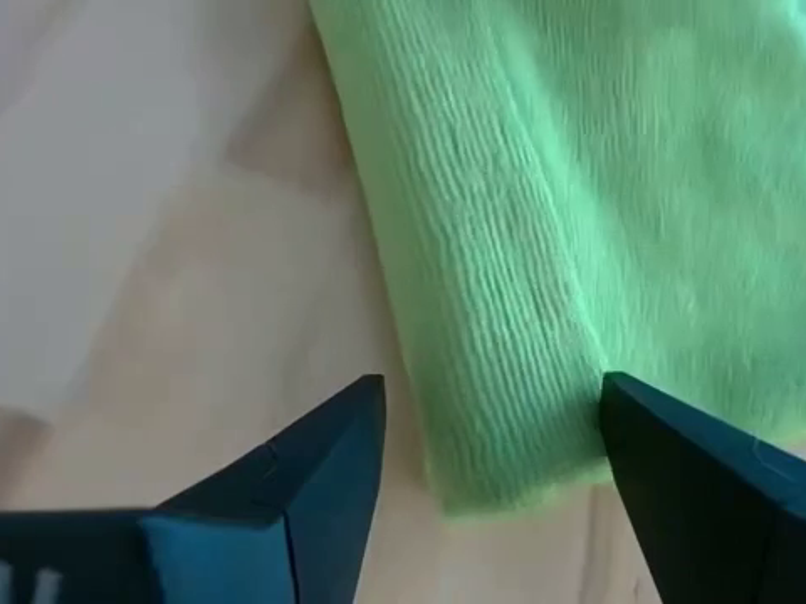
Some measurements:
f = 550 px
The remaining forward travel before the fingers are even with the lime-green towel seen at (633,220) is 5.8 centimeters.
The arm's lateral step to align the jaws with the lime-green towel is 4.3 centimeters right.
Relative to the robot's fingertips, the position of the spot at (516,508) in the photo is lower.
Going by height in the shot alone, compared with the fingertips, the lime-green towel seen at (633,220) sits higher.
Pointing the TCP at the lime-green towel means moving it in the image up.
